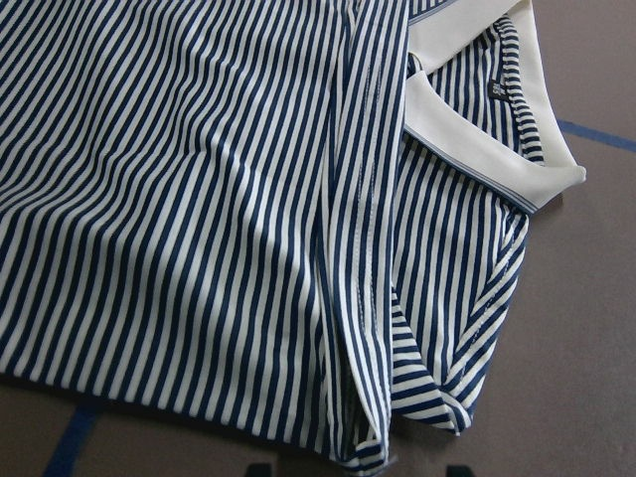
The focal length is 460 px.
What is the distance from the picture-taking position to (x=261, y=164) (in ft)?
0.776

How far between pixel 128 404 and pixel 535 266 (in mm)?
205

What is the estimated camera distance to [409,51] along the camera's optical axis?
298 mm

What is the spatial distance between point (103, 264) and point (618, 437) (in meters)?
0.239

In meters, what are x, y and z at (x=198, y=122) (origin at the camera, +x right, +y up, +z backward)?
(-0.064, 0.061, -0.244)

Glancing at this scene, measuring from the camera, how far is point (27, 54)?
0.829 feet

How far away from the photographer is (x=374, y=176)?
0.775 ft

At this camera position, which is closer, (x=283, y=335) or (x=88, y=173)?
(x=283, y=335)

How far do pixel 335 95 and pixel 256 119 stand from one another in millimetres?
48

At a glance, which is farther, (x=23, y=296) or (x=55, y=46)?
(x=55, y=46)

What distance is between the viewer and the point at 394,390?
19.1 cm

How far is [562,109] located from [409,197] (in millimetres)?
148

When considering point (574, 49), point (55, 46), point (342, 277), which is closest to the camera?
point (342, 277)

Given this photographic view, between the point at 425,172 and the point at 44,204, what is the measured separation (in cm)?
18.8

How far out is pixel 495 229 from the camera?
237 mm

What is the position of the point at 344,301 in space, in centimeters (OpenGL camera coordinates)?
(1.1, -2.8, -20.0)

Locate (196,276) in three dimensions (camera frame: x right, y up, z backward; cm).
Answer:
(-5.4, -1.7, -20.0)

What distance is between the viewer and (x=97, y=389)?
0.178 metres

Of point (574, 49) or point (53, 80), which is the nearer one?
point (53, 80)

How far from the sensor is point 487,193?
0.805ft

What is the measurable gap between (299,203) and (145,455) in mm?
127

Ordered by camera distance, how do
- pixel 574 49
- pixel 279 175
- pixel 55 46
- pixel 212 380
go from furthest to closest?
pixel 574 49 > pixel 55 46 > pixel 279 175 > pixel 212 380

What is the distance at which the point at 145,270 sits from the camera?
196 mm
